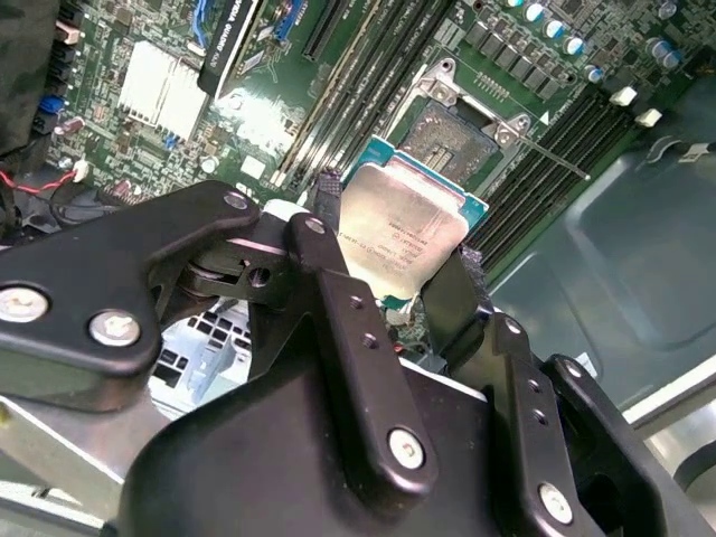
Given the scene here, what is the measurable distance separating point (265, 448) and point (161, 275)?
40 millimetres

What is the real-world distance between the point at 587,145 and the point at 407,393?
247 millimetres

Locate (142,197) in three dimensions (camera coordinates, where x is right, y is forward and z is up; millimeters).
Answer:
(-146, 303, 47)

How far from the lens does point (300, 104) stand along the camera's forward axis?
26.2 cm

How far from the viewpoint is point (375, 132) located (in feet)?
0.876

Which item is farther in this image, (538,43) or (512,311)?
(512,311)

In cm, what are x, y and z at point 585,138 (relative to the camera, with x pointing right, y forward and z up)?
(13.5, 26.0, 7.6)

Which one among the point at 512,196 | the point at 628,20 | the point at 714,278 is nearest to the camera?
the point at 714,278

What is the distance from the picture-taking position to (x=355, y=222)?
145 millimetres

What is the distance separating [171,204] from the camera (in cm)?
9.1

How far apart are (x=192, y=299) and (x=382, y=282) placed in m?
0.074

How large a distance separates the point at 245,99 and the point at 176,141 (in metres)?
0.055

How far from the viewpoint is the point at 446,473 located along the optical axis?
7.1cm

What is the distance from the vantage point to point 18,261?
0.062 m

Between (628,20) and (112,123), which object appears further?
(112,123)

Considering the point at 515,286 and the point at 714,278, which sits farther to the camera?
the point at 515,286

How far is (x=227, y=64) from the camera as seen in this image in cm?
18.7

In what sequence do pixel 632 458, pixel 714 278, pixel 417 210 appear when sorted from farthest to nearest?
1. pixel 714 278
2. pixel 417 210
3. pixel 632 458

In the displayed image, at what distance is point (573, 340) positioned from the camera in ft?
0.763

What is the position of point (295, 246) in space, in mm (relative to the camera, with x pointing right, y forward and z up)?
(-14, 101, 4)

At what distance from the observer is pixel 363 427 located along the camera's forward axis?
0.202 feet

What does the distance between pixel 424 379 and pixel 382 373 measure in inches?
0.77

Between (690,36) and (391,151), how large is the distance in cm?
20.6
